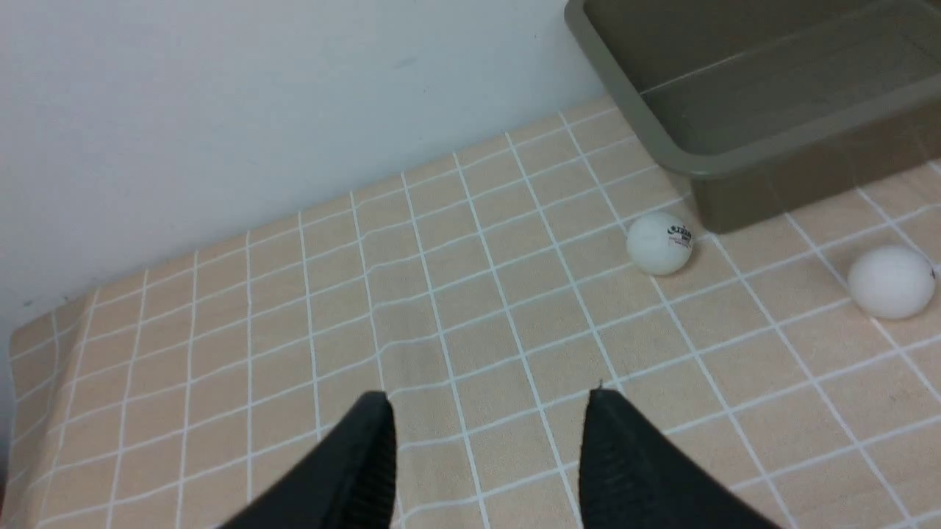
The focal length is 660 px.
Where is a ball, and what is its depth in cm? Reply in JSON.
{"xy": [890, 280], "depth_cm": 34.5}
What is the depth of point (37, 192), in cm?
52.2
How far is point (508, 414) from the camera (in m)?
0.394
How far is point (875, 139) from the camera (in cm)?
37.7
